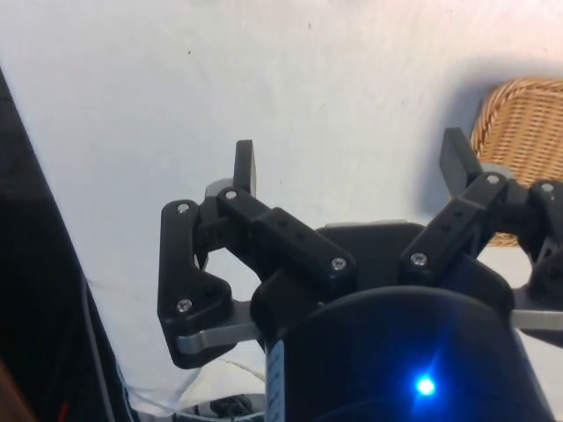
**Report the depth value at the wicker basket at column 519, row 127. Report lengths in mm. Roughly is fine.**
545 millimeters.

